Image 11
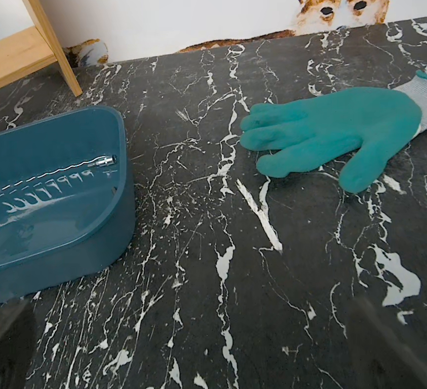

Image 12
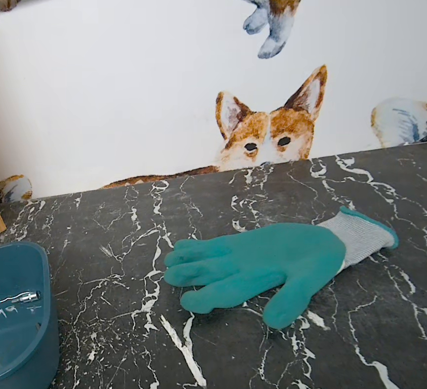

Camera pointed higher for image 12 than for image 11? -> yes
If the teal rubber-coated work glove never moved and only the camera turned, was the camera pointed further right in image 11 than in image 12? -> no
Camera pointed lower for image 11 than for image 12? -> yes
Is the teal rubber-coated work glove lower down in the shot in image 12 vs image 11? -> yes
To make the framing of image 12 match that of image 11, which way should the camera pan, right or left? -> left
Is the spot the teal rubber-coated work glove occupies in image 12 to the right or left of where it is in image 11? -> left
